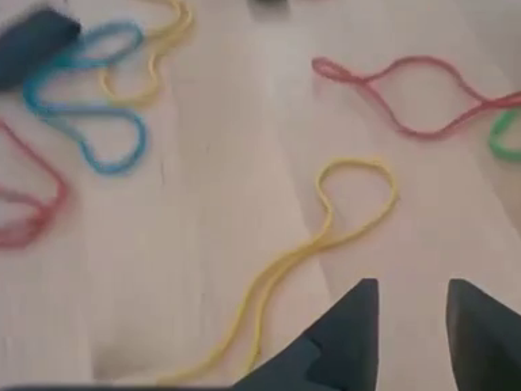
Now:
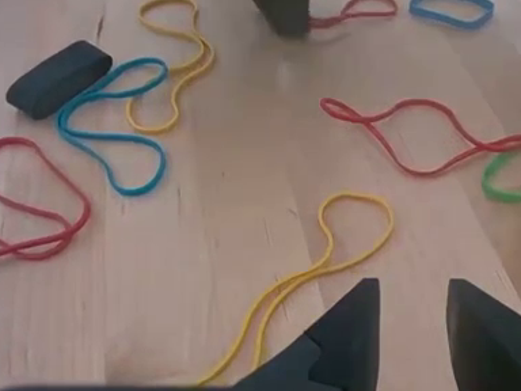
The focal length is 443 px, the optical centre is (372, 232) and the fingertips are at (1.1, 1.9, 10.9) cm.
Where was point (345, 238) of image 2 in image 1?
[345, 208]
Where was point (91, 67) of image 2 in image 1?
[59, 35]
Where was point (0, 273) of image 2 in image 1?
out of view
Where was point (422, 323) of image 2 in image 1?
[426, 305]
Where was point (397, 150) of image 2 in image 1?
[397, 111]
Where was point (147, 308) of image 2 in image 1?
[133, 294]
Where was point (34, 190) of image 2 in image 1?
[2, 172]
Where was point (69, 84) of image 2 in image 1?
[36, 55]
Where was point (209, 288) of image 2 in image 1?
[200, 268]
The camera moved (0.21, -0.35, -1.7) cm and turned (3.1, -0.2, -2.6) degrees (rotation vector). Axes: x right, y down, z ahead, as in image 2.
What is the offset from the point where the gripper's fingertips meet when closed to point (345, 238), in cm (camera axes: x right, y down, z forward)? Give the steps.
In image 1: (345, 208)
Lens distortion: small
Without the rotation = (345, 208) rotated by (-3.1, 0.2, 2.6) degrees = (347, 231)
Disparity in y = 231 - 238 = -7 px, too small to triangulate
Depth ≈ 22.7 cm
Right of the camera = (x - centre x) × depth / focal length = (345 - 372) × 22.7 / 443 = -1.4 cm
Down from the camera = (y - centre y) × depth / focal length = (238 - 232) × 22.7 / 443 = 0.3 cm
From the fingertips = (right, down, depth) - fingertips = (-1.4, 0.3, 22.7) - (1.1, 1.9, 10.9) = (-2.5, -1.6, 11.8) cm
Between the fingers? no
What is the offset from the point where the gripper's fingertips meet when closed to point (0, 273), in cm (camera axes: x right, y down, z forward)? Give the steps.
In image 1: out of view, so can't triangulate
Depth ≈ 19.9 cm
Right of the camera ≈ -17.0 cm
Down from the camera ≈ 1.9 cm
From the fingertips = (right, down, depth) - fingertips = (-17.0, 1.9, 19.9) - (1.1, 1.9, 10.9) = (-18.1, 0.0, 9.0) cm
Between the fingers? no
